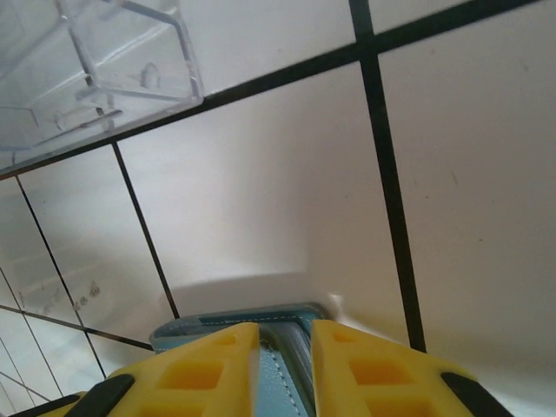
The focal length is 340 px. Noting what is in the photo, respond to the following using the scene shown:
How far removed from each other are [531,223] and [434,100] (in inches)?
1.21

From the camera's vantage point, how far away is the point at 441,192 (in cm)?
7.3

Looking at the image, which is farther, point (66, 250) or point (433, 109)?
point (66, 250)

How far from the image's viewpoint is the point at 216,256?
0.392 feet

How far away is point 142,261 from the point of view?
0.482 ft

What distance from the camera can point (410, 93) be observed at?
0.070m

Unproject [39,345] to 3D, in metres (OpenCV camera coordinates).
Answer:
(-0.192, 0.108, 0.274)

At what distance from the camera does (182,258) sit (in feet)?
0.428

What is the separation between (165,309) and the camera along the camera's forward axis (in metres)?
0.150

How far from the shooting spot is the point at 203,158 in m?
0.107

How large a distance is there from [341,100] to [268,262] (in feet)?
0.176

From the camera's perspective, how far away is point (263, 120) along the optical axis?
91 mm

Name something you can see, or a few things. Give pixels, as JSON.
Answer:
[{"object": "card holder", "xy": [232, 319]}]

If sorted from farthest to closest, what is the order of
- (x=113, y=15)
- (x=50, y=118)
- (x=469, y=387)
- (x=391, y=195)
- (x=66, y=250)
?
(x=66, y=250)
(x=50, y=118)
(x=113, y=15)
(x=391, y=195)
(x=469, y=387)

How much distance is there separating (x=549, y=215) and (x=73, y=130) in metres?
0.159

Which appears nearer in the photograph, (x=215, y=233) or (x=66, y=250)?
(x=215, y=233)

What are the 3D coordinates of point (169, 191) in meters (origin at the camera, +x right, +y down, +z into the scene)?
(-0.038, -0.007, 0.121)

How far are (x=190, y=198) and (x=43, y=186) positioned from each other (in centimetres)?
10.7
